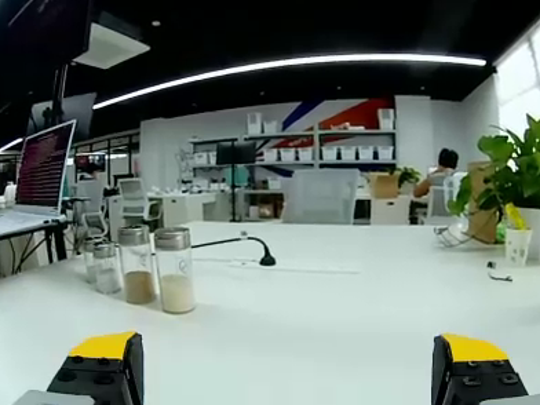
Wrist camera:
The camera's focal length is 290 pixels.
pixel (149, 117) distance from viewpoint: 540 centimeters
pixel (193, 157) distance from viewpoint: 549 centimeters
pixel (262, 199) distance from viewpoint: 575 centimeters
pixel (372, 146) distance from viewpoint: 492 centimeters
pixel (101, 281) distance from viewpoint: 45 centimeters
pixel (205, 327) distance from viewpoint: 36 centimeters
